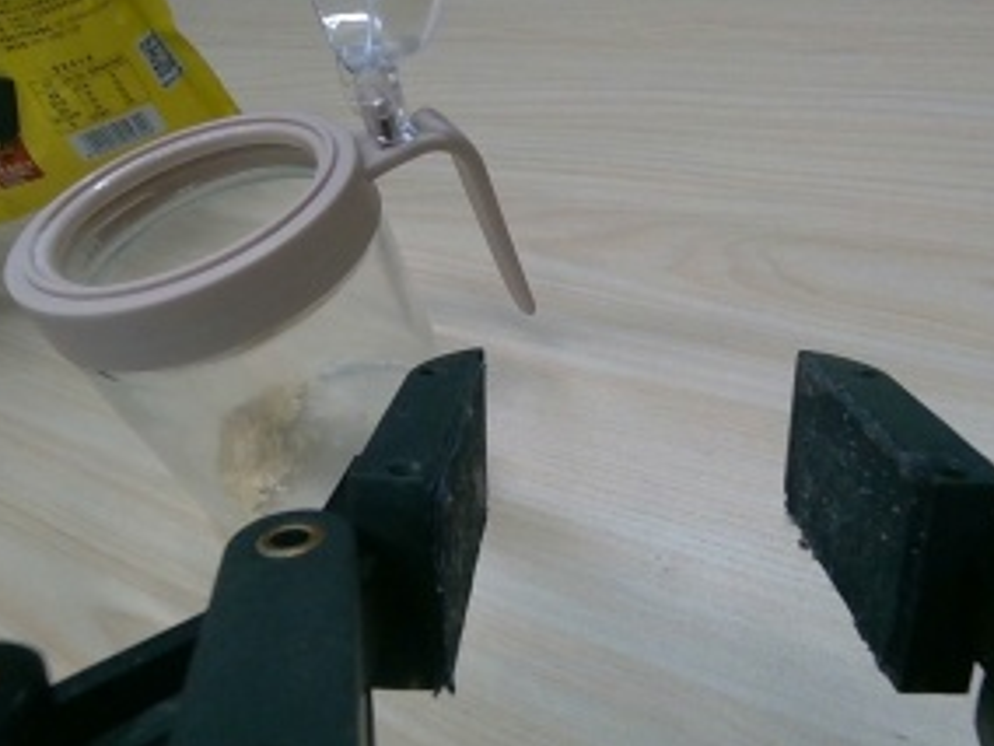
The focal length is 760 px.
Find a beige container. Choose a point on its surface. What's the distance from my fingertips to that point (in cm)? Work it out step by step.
Where the fingertips would meet: pixel (632, 418), depth ≈ 11.2 cm
Beige container: pixel (204, 271), depth ≈ 14.4 cm
Ahead = object depth − fingertip depth = 14.4 − 11.2 = 3.2 cm
Right of the fingertips ≈ -7.9 cm
Down from the fingertips ≈ -2.6 cm
Total distance = √(ahead² + right² + down²) = √(3.2² + (-7.9)² + (-2.6)²) = 8.9 cm
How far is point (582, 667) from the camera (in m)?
0.174
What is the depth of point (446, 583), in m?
0.077
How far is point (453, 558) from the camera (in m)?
0.080
